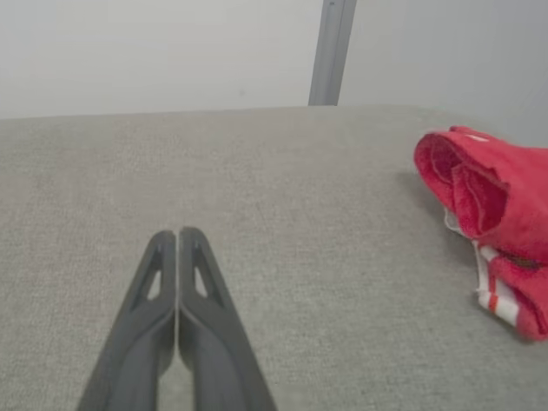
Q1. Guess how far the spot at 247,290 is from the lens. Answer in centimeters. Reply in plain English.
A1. 23.9 cm, roughly.

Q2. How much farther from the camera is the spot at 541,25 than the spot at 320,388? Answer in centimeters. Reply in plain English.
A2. Roughly 56.2 cm farther from the camera.

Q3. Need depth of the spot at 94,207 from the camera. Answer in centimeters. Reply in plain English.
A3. About 27.7 cm.

